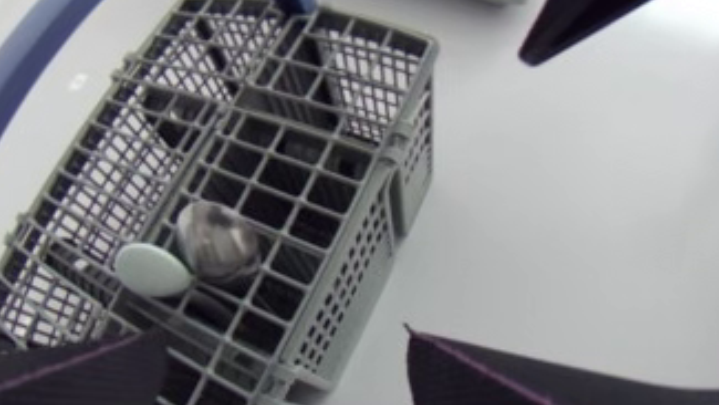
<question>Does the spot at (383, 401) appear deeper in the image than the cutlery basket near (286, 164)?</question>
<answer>yes</answer>
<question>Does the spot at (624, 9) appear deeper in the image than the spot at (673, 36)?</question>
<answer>no</answer>
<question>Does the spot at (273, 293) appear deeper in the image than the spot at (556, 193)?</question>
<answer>no</answer>
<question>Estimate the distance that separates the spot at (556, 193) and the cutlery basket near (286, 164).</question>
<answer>19 centimetres</answer>
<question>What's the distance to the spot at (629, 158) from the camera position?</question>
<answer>31 centimetres</answer>
